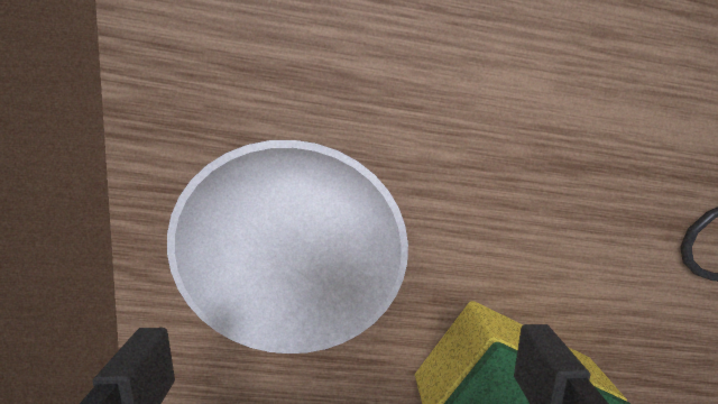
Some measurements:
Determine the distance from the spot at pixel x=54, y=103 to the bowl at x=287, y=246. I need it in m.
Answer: approx 1.099m
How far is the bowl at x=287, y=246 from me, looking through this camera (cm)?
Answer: Roughly 17.7cm.
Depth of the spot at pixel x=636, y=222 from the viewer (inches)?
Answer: The camera is 7.5in from the spot at pixel x=636, y=222.
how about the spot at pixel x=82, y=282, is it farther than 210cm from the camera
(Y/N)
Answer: N
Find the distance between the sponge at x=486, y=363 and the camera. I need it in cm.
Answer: It's about 16.6cm away.
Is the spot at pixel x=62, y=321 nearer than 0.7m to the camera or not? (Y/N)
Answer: N
